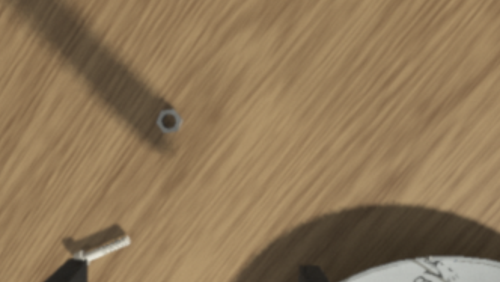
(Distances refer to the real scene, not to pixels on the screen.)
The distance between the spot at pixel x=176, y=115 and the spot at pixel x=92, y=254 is 7.4 cm.
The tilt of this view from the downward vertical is 6°.
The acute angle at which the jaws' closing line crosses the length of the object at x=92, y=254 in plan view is 26°.
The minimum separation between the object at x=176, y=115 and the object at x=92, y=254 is 5.0 cm.
